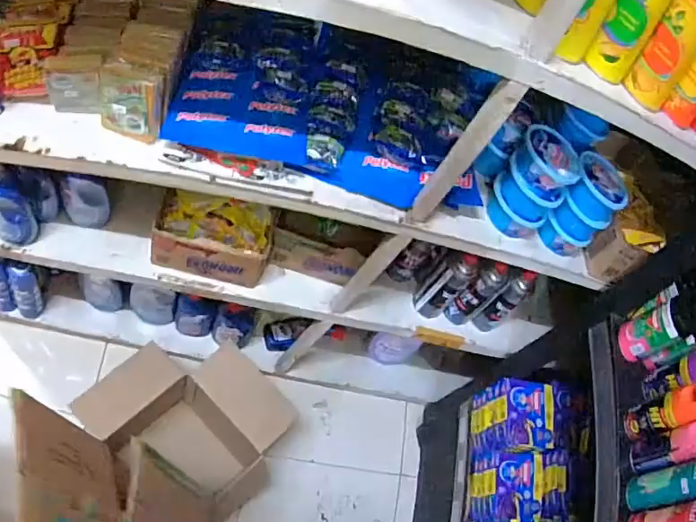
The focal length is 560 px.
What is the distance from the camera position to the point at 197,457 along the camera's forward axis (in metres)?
1.062

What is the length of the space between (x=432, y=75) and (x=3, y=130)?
677 millimetres

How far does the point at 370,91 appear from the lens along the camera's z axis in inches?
32.20

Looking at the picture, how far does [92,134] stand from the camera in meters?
0.720

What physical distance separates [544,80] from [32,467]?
68.1 cm

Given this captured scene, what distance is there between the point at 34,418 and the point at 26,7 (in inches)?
22.17

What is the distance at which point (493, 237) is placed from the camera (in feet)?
2.829

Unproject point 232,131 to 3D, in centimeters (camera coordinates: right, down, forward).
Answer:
(-15.3, -18.1, 74.7)

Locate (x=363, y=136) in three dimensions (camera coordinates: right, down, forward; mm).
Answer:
(30, -179, 805)

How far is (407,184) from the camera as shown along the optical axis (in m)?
0.807

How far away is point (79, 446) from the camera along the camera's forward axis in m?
0.554

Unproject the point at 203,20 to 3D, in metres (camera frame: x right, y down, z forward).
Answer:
(-0.198, -0.378, 0.789)

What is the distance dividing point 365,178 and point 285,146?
121mm

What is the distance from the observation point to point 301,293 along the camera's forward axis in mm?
1073

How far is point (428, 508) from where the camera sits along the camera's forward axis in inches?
50.99

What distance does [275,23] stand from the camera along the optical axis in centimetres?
80.9
